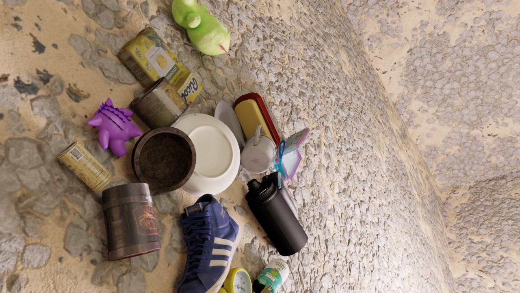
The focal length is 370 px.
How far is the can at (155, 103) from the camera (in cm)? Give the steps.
Edges: (142, 121), (176, 90)
True size parallel to the image plane ≈ 9.0 cm
Size in pixels = sqrt((176 - 142)^2 + (121 - 90)^2) = 46 px
Depth = focal length * true size / size in pixels = 370 * 9.0 / 46 = 72.4 cm
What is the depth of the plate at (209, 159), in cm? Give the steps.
Edges: (200, 113), (200, 196)
True size parallel to the image plane ≈ 17.6 cm
Size in pixels = 196 - 113 = 83 px
Depth = focal length * true size / size in pixels = 370 * 17.6 / 83 = 78.5 cm
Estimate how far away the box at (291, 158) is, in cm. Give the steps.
Edges: (306, 127), (285, 181)
True size parallel to the image plane ≈ 17.2 cm
Size in pixels = sqrt((306 - 285)^2 + (181 - 127)^2) = 58 px
Depth = focal length * true size / size in pixels = 370 * 17.2 / 58 = 109.7 cm
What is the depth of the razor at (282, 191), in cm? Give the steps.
Edges: (263, 176), (297, 213)
True size parallel to the image plane ≈ 13.8 cm
Size in pixels = sqrt((297 - 263)^2 + (213 - 176)^2) = 50 px
Depth = focal length * true size / size in pixels = 370 * 13.8 / 50 = 102.1 cm
